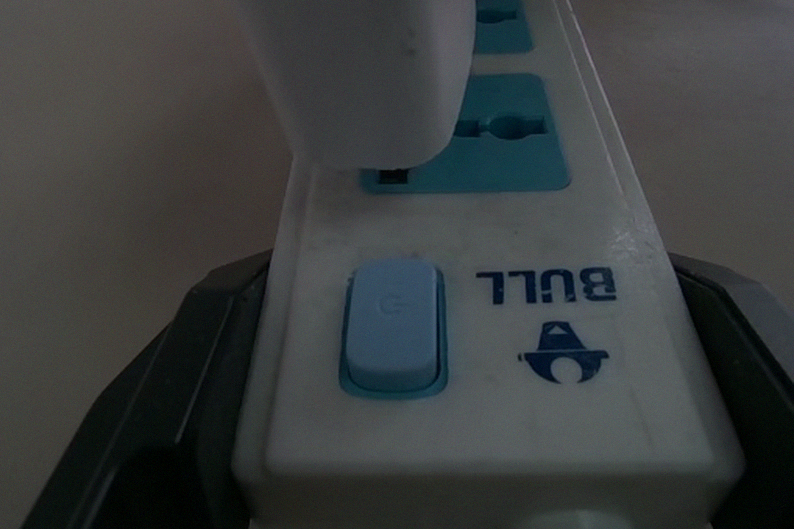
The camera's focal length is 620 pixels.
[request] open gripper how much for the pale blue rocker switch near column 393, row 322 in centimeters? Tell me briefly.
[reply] Probably around 1.2 cm.
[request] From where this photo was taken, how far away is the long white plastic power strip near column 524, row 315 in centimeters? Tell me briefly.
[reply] 7.7 cm from the camera.
